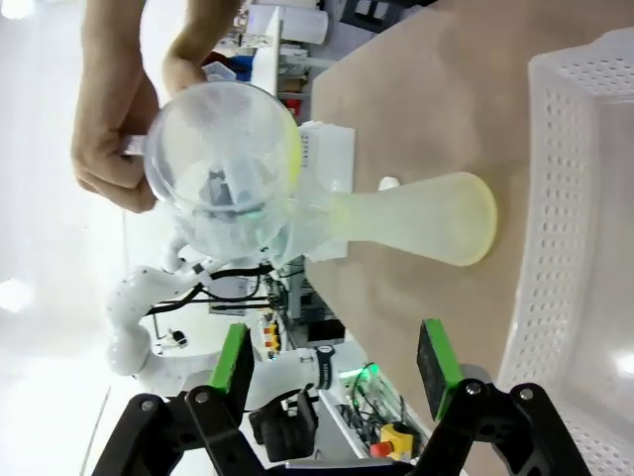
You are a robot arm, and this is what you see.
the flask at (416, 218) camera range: 0.328 m.
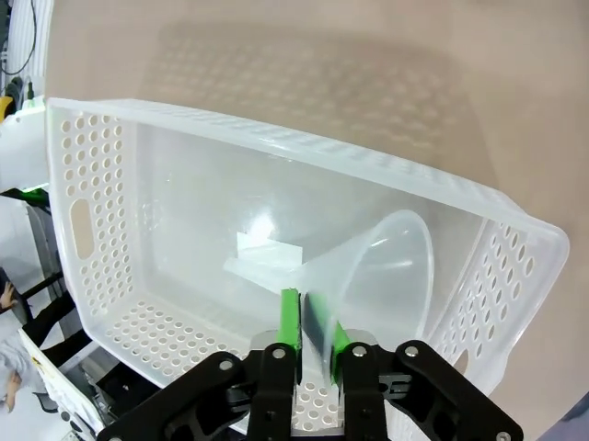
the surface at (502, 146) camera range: 0.151 m.
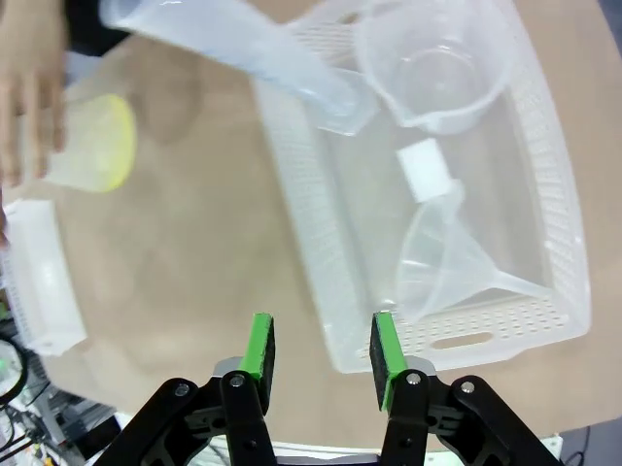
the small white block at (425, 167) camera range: 0.300 m.
